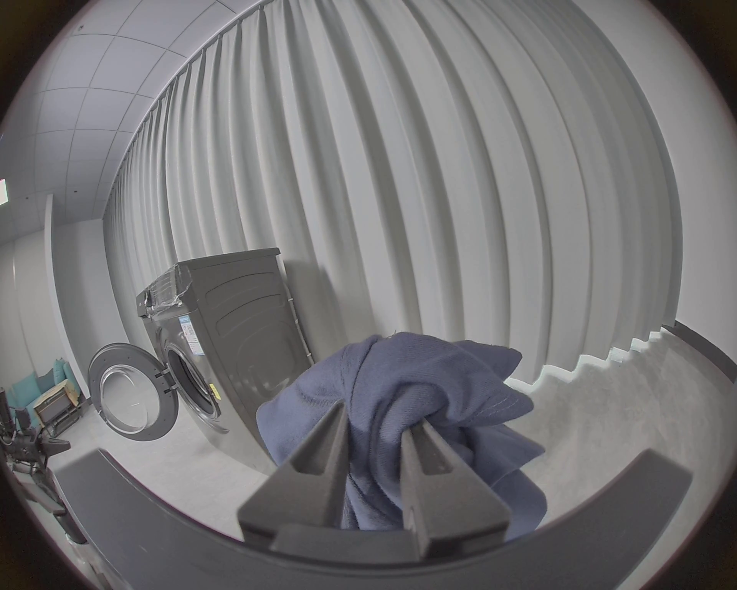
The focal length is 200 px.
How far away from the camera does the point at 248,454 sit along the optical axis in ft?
1.762

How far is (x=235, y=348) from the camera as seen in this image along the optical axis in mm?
496

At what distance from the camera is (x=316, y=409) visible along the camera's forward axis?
8.9 cm

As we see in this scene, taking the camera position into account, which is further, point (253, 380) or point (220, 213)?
point (220, 213)

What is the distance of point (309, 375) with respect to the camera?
100 millimetres

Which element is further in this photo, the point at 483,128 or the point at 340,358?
the point at 483,128

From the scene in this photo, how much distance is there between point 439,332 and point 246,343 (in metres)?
0.719

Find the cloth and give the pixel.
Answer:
[429,385]

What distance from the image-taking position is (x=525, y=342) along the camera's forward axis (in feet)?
2.383

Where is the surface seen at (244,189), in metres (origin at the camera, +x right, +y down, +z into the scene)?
(-0.629, -0.526, 0.829)

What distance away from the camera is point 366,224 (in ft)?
2.595

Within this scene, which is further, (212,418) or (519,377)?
(519,377)

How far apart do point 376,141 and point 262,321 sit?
79.9 centimetres

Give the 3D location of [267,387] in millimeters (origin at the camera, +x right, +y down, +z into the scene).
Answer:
(-336, 305, 575)

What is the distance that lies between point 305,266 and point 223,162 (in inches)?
33.11

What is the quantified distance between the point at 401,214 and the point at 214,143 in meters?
1.193

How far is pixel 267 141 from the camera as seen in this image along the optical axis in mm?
736

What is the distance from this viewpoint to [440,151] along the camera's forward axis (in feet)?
2.142
